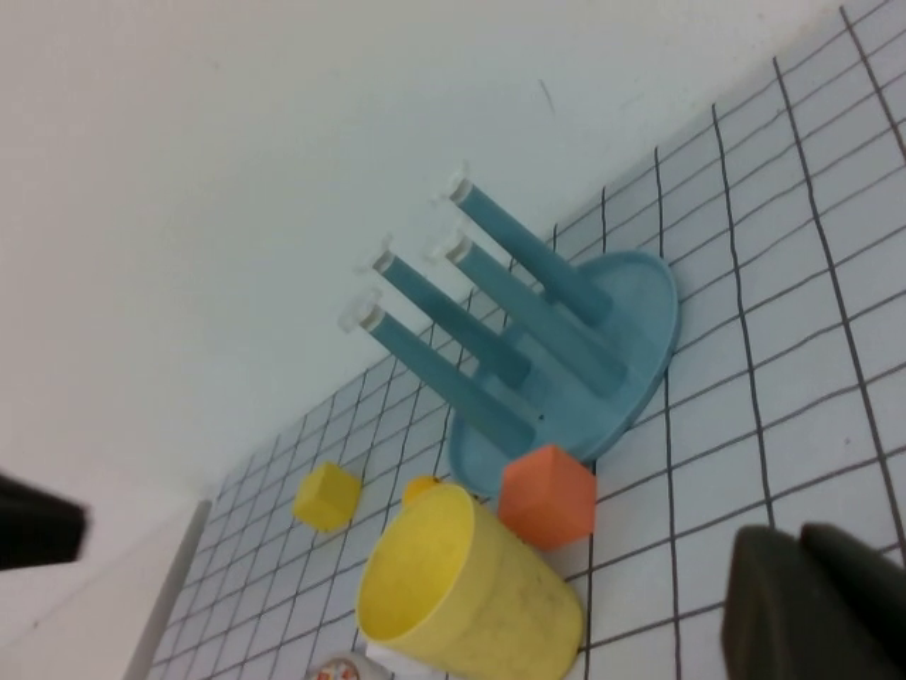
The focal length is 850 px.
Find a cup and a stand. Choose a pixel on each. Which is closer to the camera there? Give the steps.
Cup: at (469, 595), depth ≈ 31.8 cm
Stand: at (629, 319), depth ≈ 45.6 cm
Compare the depths: 31.8 < 45.6
Answer: cup
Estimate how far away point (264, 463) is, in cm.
75.7
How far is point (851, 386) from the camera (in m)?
0.329
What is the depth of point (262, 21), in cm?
53.3
